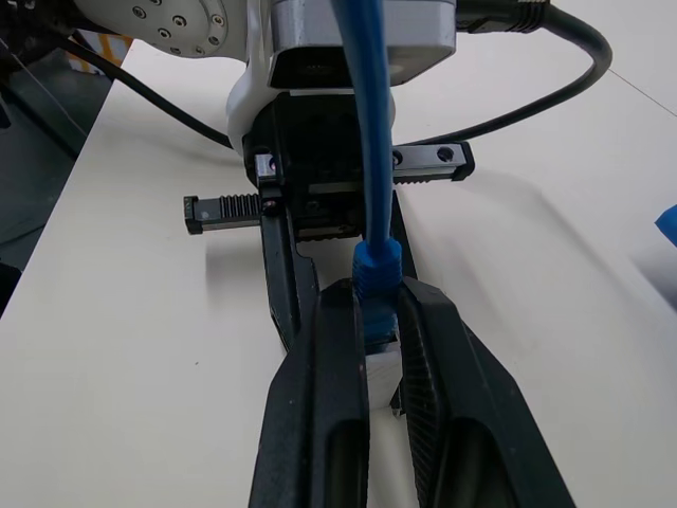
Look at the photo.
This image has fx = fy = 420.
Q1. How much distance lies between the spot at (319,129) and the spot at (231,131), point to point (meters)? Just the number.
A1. 0.037

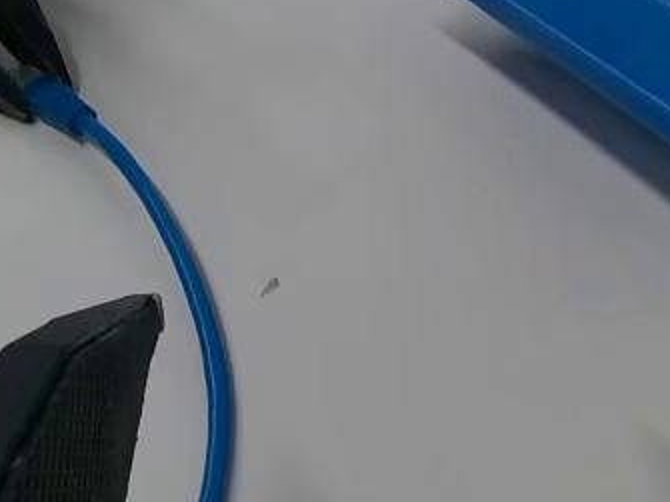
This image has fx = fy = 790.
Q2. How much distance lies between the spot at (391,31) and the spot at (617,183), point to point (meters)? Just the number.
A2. 0.094

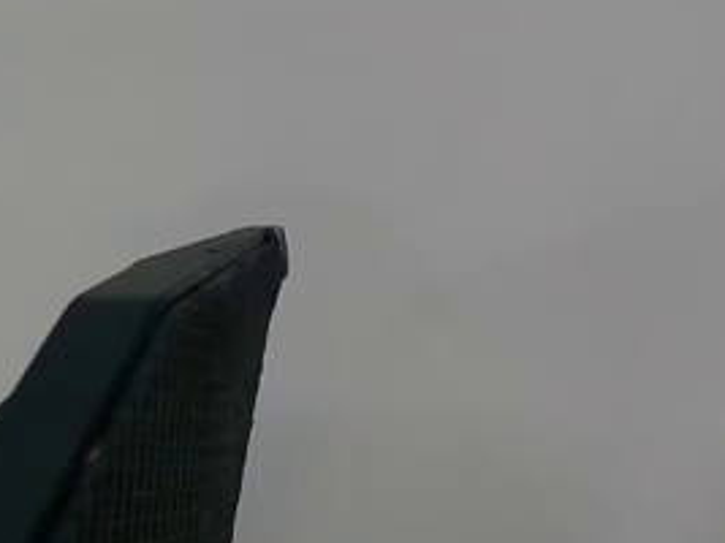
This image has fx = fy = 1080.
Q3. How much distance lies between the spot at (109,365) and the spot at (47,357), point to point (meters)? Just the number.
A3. 0.005

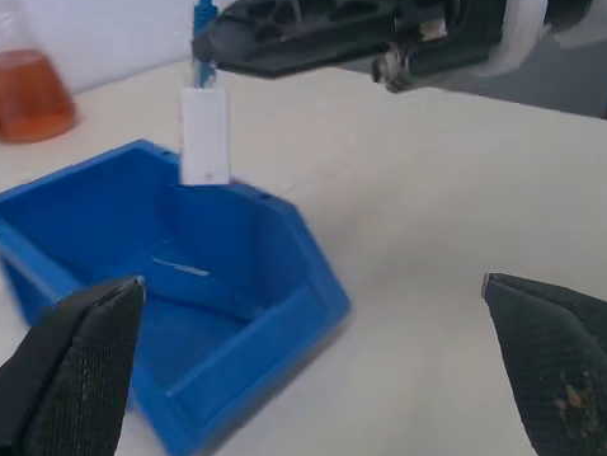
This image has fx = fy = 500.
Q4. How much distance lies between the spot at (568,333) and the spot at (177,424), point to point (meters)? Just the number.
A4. 0.152

